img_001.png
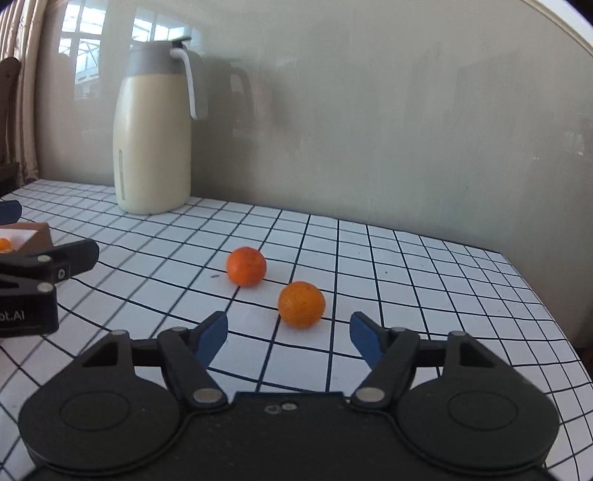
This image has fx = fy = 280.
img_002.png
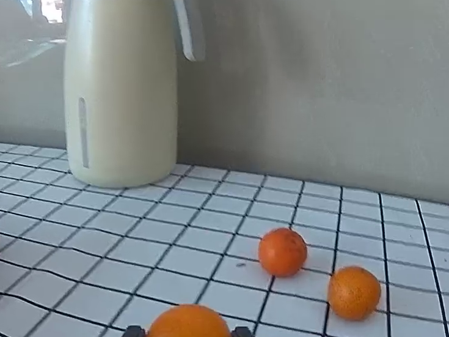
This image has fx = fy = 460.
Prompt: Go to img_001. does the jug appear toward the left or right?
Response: left

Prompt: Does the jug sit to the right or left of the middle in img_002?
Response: left

